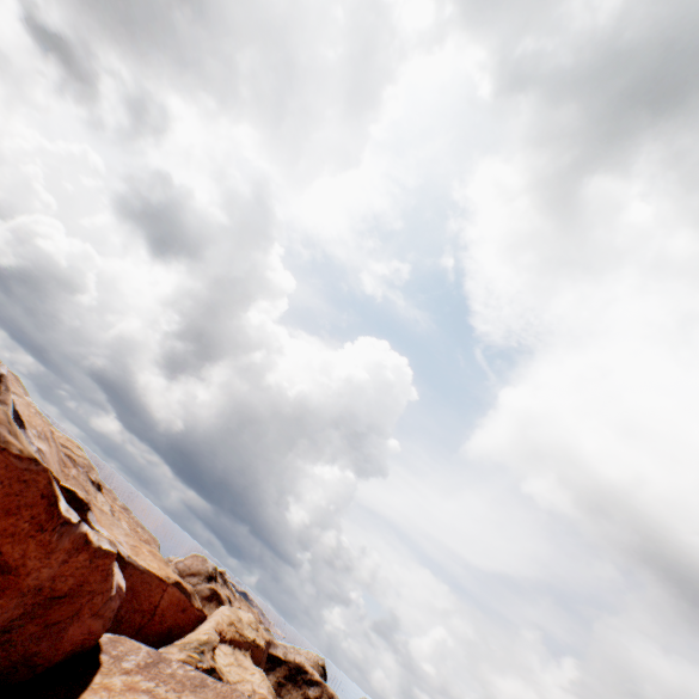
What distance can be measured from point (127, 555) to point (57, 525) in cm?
2068

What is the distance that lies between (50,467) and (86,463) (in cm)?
1263

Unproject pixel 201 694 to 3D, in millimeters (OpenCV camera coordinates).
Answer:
(-7800, 18045, 20514)

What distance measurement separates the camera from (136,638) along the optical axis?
1240 inches

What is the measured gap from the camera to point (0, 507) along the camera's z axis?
37.4 ft

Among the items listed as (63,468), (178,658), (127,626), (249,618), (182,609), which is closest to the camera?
(178,658)

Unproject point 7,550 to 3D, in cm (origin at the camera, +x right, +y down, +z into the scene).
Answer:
(-1107, 647, 1244)

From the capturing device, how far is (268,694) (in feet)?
104

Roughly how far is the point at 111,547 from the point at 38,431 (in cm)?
2030

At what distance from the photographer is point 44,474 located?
1226 centimetres

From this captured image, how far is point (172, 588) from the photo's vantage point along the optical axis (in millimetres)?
33253

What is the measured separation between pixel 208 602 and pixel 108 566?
34808 mm

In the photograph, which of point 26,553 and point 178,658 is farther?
point 178,658

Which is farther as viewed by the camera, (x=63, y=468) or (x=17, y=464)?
(x=63, y=468)

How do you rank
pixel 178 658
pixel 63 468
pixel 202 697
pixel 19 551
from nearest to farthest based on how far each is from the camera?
pixel 19 551 < pixel 202 697 < pixel 178 658 < pixel 63 468

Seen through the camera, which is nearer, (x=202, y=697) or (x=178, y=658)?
(x=202, y=697)

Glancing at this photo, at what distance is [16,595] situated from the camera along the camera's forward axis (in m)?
13.9

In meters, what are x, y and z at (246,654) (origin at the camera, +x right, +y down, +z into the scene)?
(-9.67, 28.38, 36.51)

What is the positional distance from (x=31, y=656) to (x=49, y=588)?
5206 millimetres

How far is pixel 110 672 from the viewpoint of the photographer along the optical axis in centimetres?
2016

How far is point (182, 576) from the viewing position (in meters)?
50.1

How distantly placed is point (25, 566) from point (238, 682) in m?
26.0

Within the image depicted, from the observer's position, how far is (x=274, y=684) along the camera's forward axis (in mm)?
41539
